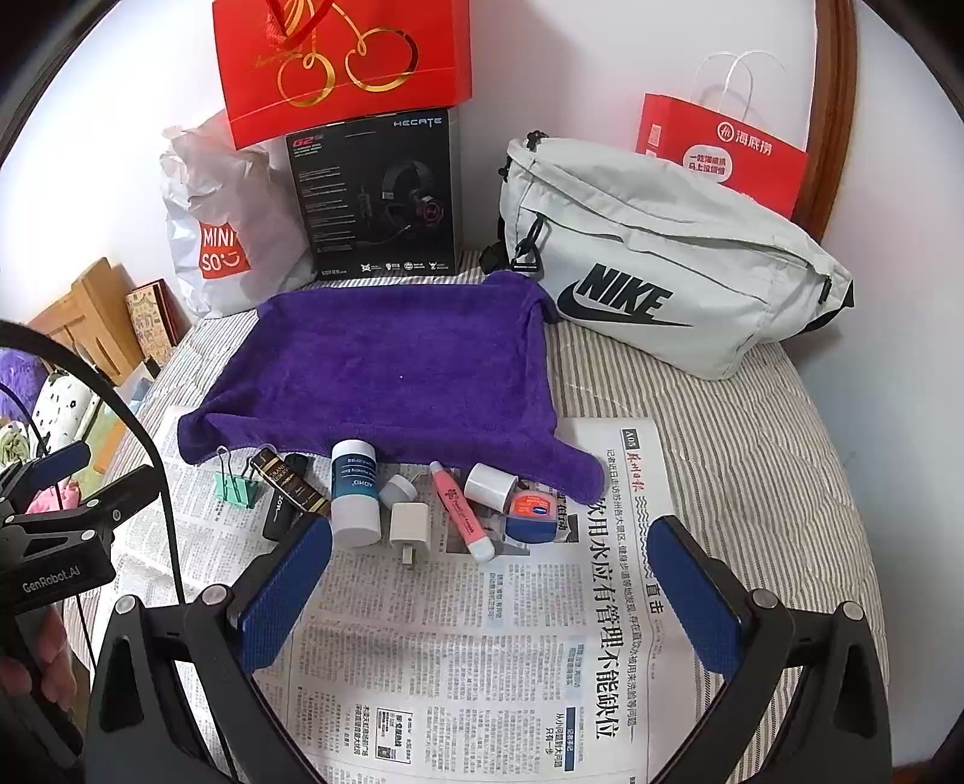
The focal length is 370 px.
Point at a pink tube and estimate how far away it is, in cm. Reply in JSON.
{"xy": [460, 510], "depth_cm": 25.6}
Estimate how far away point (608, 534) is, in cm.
25.1
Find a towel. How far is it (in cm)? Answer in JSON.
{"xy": [392, 368], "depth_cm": 35.9}
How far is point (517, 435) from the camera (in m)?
0.266
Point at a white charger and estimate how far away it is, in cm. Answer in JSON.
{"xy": [408, 524], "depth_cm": 23.4}
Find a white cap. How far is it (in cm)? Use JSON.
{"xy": [491, 485], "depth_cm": 25.3}
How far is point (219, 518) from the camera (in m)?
0.251
